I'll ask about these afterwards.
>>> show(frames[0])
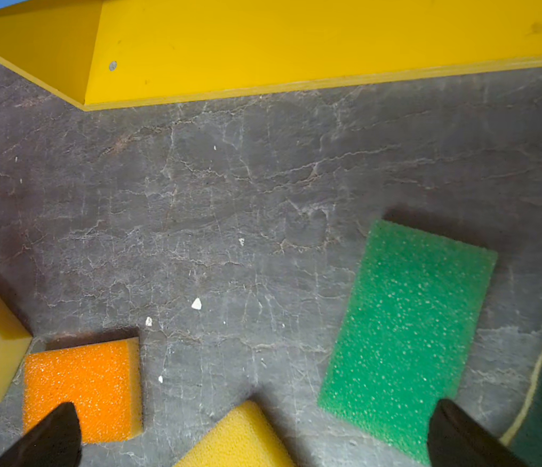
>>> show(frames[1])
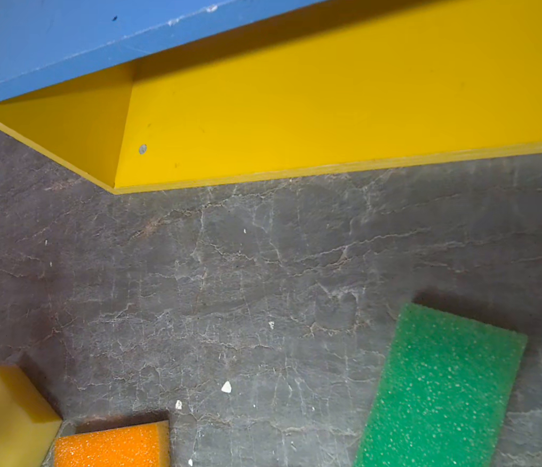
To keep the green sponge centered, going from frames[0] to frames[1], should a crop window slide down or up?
down
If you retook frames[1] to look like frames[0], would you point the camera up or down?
down
